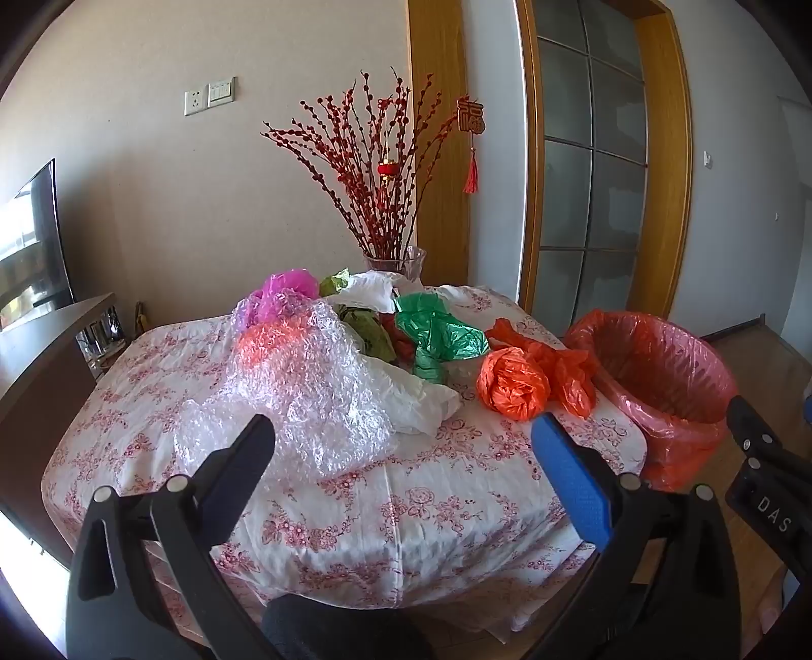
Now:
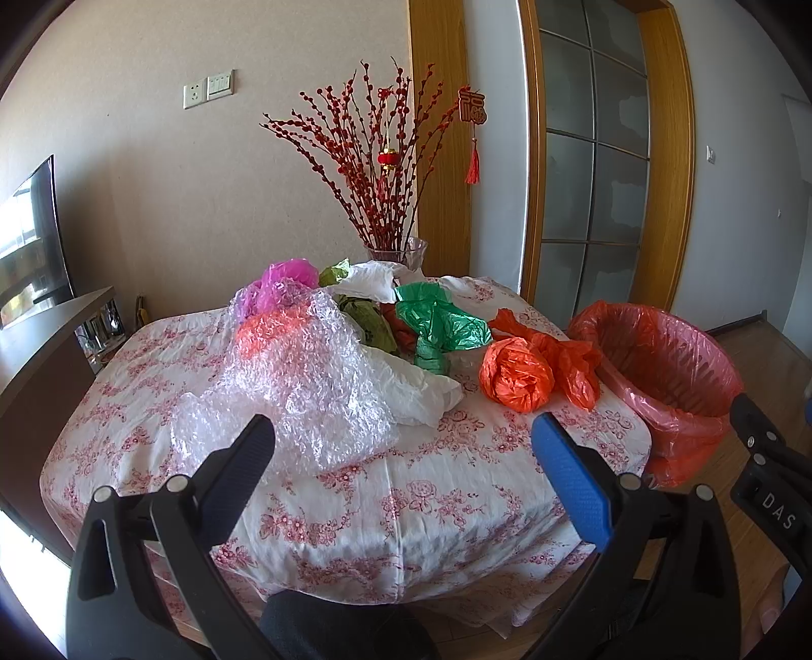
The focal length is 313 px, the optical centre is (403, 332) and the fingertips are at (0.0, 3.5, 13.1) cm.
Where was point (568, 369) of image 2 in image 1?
[564, 378]
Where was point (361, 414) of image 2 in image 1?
[361, 422]
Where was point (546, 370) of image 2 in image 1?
[542, 379]
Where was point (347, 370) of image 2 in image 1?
[347, 380]
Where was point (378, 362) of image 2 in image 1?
[378, 372]
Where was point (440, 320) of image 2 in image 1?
[438, 331]
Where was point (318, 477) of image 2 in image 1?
[319, 484]
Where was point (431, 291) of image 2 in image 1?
[430, 302]
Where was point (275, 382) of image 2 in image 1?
[276, 390]
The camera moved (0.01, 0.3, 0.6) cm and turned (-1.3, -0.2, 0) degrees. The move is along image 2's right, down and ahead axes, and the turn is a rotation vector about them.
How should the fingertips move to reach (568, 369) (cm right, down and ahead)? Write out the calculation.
Same point in image 1: (564, 378)
Lens distortion: too large to triangulate
Estimated depth ≈ 26.6 cm
Right of the camera ≈ 15.7 cm
Down from the camera ≈ 3.5 cm
Offset = (right, down, depth) − fingertips = (15.7, 3.5, 26.6) − (0.0, 3.5, 13.1) = (15.7, 0.0, 13.5) cm
Between the fingers? no
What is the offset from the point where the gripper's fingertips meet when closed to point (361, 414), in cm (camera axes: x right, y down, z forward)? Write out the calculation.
Same point in image 1: (361, 422)
Lens distortion: small
Corrected for the turn = (361, 422) rotated by (1.3, 0.2, 0) degrees = (362, 414)
Disparity in x = 362 − 361 = 1 px, too small to triangulate
Estimated depth ≈ 23.6 cm
Right of the camera ≈ -3.3 cm
Down from the camera ≈ 6.4 cm
Offset = (right, down, depth) − fingertips = (-3.3, 6.4, 23.6) − (0.0, 3.5, 13.1) = (-3.3, 2.9, 10.5) cm
Between the fingers? no
